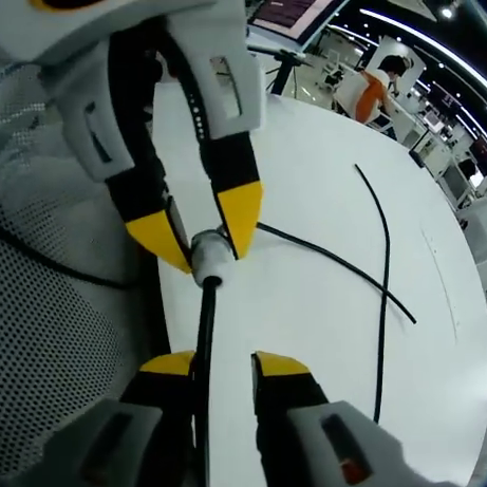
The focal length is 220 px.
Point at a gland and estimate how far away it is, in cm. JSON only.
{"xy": [208, 257], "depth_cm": 10.7}
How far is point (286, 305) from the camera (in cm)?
21.8
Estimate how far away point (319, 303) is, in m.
0.229
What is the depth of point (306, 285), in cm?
23.5
